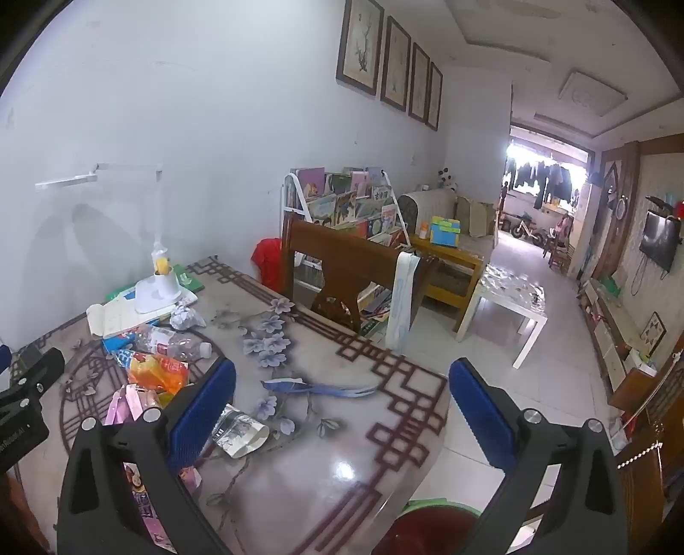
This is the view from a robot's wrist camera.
Check whether the distance from the camera to the spot at (554, 189) exceeds 900 cm. No.
At what distance from the camera does the spot at (220, 342) appear? No need to be exact. 52 cm.
Identify the one closer to the camera: the spot at (345, 63) or the spot at (427, 167). The spot at (345, 63).
Report the point-to-point distance between the spot at (415, 276) and the spot at (554, 189). No need to be exact. 532 cm.
